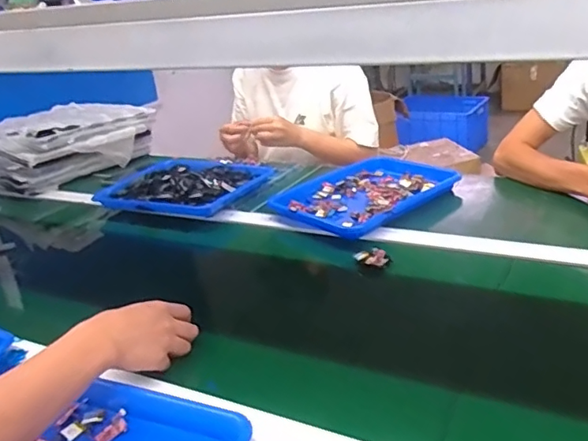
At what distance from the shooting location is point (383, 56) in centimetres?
34.4

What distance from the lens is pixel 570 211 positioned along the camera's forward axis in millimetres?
882

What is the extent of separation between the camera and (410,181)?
103.9cm

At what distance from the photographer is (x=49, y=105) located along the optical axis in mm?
1493

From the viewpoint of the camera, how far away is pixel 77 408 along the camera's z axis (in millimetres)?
620

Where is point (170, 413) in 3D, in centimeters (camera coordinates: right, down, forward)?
(-12.1, 19.5, 57.7)

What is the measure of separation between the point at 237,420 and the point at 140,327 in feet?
0.543

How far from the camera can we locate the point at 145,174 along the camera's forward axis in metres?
1.229

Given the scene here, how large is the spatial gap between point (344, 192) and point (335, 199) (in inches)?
1.34

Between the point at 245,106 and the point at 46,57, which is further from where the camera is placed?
the point at 245,106

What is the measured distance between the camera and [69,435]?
590mm

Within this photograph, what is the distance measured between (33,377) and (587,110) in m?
0.957

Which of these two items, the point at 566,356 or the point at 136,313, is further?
the point at 566,356

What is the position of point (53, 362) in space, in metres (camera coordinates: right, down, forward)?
(-0.222, 0.132, 0.547)

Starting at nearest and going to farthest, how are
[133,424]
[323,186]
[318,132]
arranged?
[133,424] → [323,186] → [318,132]

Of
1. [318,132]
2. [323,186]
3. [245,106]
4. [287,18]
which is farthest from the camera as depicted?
[245,106]

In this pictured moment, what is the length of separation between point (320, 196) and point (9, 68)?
1.916 feet

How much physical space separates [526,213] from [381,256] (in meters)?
0.306

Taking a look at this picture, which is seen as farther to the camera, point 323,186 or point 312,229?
point 323,186

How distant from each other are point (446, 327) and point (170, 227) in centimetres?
109.8

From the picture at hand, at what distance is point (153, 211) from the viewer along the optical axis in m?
1.072

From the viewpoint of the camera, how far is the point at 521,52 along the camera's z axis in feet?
0.985

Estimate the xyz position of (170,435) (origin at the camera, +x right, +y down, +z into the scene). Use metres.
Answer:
(-0.117, 0.210, 0.557)
